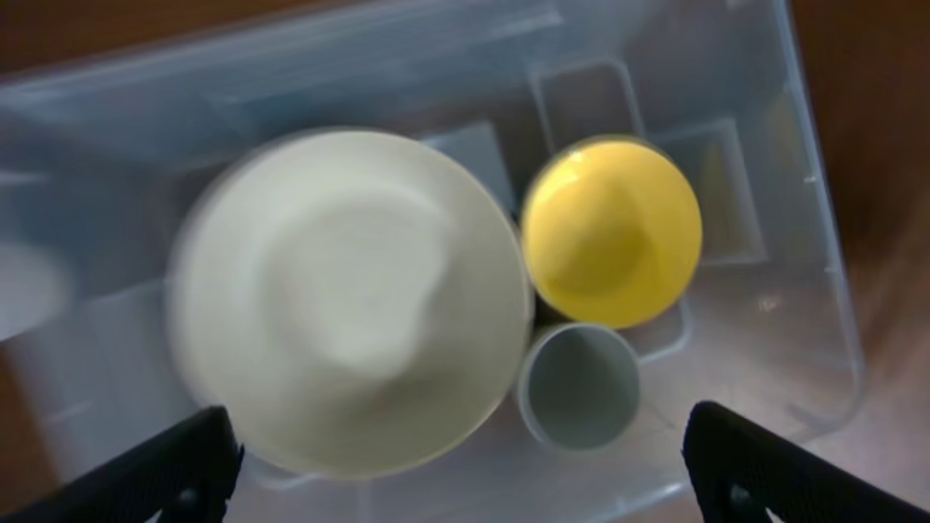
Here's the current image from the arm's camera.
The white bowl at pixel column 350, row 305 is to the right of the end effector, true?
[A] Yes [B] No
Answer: [B]
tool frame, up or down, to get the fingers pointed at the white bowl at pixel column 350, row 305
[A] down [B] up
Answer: [A]
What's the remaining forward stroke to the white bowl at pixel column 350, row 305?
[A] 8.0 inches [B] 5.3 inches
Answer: [A]
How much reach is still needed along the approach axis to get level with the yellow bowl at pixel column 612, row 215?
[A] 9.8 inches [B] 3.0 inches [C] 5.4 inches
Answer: [A]
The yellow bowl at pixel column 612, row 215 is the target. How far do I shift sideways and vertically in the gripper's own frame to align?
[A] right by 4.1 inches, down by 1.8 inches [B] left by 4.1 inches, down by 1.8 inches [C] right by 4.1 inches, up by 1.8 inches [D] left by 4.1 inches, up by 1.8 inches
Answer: [A]
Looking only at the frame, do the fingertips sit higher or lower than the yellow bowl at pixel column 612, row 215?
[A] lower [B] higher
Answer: [A]
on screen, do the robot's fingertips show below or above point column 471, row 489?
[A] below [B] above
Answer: [B]
